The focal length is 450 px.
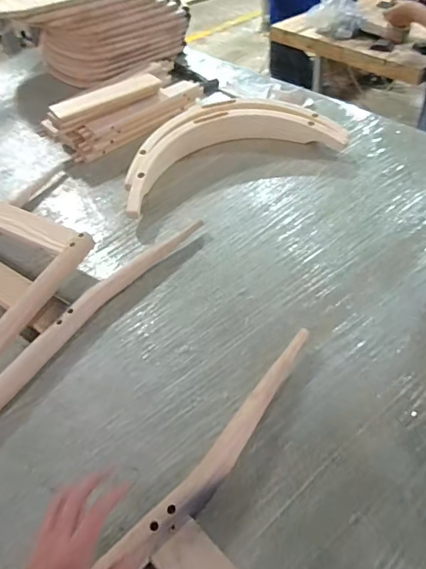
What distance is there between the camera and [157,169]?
1.011m

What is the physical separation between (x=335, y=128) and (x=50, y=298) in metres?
0.738

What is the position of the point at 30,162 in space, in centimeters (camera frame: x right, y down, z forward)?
(-47.4, -32.1, 115.9)

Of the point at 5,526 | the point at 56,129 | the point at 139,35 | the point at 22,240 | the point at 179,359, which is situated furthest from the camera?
the point at 139,35

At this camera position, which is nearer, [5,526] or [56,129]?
[5,526]

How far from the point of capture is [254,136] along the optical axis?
3.490 feet

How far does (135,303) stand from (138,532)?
35.8cm

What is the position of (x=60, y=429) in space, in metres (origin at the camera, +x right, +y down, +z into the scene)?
(-0.206, 0.192, 0.650)

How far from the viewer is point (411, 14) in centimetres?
126.2

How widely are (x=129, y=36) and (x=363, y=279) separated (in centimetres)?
113.3

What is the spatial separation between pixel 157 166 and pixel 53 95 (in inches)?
25.40

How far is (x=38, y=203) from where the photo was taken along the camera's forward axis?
101.6 cm

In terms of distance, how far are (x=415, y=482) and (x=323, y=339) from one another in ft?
0.741

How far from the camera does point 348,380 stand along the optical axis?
66.8 cm

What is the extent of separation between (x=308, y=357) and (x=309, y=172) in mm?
487

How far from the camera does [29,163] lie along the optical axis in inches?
45.58

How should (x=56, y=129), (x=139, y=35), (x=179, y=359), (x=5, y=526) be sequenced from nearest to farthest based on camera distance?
(x=5, y=526)
(x=179, y=359)
(x=56, y=129)
(x=139, y=35)

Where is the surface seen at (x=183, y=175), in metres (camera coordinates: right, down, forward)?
(-0.067, -0.258, 1.032)

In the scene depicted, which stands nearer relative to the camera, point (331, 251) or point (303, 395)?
point (303, 395)

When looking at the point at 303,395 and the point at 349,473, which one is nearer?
the point at 349,473

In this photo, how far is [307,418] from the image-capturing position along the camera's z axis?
2.100 ft

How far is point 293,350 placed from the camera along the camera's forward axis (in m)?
0.683

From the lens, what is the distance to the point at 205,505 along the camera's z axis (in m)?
0.576
